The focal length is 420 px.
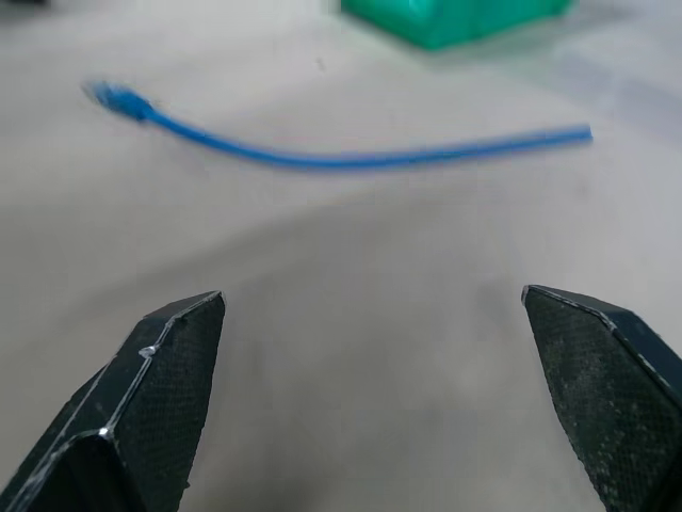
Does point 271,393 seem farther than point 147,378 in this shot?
Yes

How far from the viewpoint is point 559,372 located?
0.085 meters

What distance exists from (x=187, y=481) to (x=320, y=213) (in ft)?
0.287

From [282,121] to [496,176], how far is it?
9.0 centimetres

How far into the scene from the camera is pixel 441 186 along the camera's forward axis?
15.2 centimetres

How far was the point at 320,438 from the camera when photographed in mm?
93

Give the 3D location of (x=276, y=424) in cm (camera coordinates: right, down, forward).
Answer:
(-1.3, 3.7, 9.2)

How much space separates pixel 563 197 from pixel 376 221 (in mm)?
69

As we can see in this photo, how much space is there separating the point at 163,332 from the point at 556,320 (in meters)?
0.077

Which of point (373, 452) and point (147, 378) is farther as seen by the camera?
point (373, 452)

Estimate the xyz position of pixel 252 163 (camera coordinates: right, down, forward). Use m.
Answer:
(-0.031, -0.035, 0.158)

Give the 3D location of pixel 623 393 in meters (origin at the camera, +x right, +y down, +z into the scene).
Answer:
(0.046, 0.022, 0.066)

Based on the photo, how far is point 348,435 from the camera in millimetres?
94

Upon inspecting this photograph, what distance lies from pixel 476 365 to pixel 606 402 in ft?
0.116

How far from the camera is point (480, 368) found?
0.103m

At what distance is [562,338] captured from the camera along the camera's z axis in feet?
0.277

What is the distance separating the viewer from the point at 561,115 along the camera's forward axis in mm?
188

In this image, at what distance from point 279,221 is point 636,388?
0.339ft

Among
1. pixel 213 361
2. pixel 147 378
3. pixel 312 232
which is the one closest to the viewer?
pixel 147 378

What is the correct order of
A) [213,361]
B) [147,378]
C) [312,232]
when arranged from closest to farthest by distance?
[147,378]
[213,361]
[312,232]

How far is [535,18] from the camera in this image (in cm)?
25.6

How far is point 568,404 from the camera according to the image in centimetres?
8.1

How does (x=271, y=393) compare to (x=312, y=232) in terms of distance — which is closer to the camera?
(x=271, y=393)
